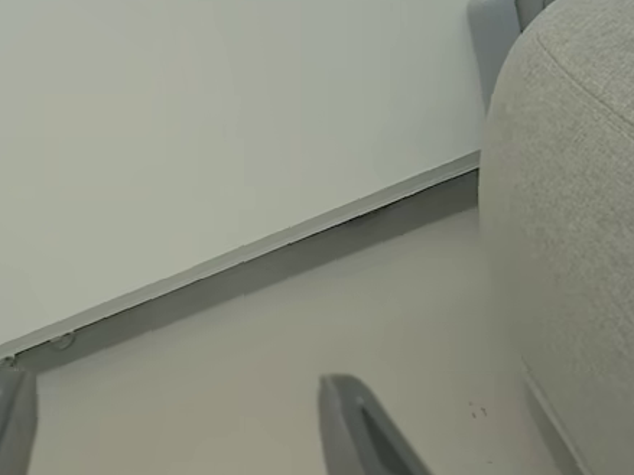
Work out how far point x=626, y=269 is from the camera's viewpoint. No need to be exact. Estimated at 32cm.
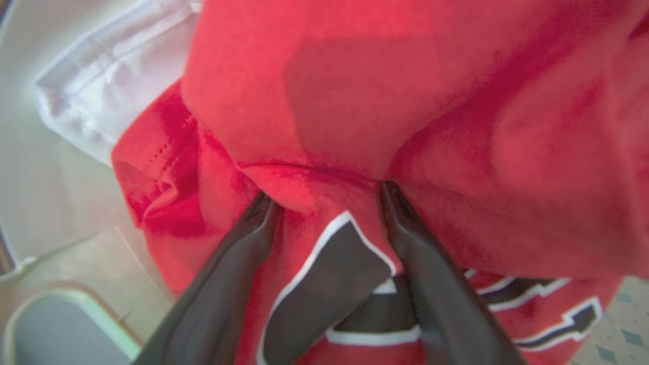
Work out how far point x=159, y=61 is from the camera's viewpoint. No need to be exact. Estimated at 9cm.
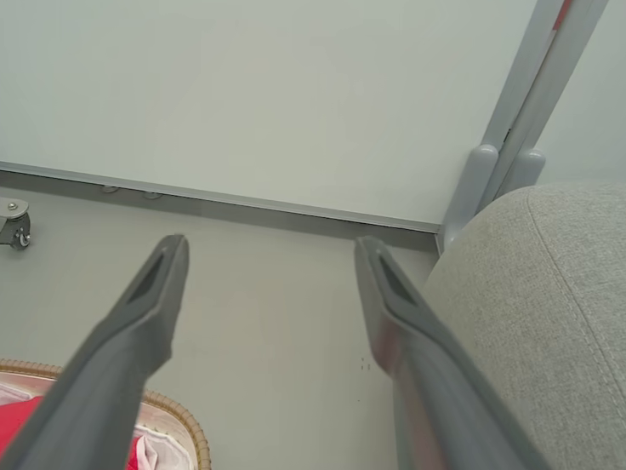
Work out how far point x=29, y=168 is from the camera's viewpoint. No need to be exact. Estimated at 72cm.
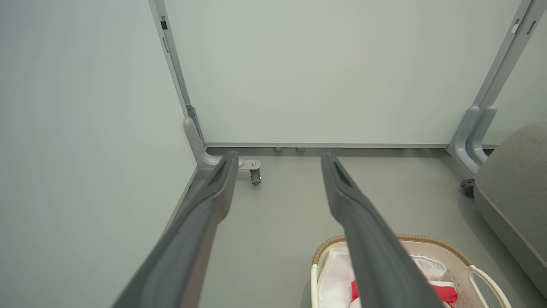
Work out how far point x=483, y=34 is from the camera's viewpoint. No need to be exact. Estimated at 54cm.
